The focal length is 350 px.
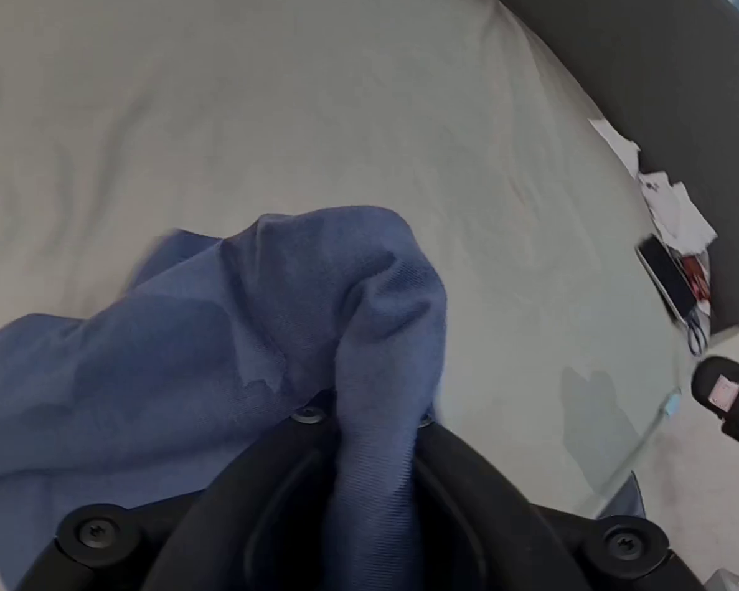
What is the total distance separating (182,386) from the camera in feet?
0.475

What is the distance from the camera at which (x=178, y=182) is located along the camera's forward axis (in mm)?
188

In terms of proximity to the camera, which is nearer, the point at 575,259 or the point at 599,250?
the point at 575,259

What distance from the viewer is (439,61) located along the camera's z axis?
1.313 feet

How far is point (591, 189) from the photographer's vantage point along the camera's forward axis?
463 millimetres

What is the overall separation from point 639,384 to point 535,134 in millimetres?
367

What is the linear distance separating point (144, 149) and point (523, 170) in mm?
384

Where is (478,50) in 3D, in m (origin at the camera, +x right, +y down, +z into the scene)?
(0.191, -0.417, 0.490)

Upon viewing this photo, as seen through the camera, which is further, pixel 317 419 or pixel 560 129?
pixel 560 129

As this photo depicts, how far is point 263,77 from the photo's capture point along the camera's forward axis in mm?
249

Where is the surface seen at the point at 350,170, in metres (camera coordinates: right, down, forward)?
(-0.014, -0.093, 0.254)

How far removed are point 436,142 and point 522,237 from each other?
12.5cm

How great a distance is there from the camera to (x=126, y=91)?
0.186 metres

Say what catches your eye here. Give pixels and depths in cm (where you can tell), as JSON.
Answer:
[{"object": "bed", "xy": [162, 48], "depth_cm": 21.2}, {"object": "blue shirt", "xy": [188, 342]}]

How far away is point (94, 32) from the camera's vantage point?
0.185 m

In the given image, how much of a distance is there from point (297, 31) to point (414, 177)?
20.9 cm

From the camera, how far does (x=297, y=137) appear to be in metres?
0.242

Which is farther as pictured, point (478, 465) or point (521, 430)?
point (521, 430)
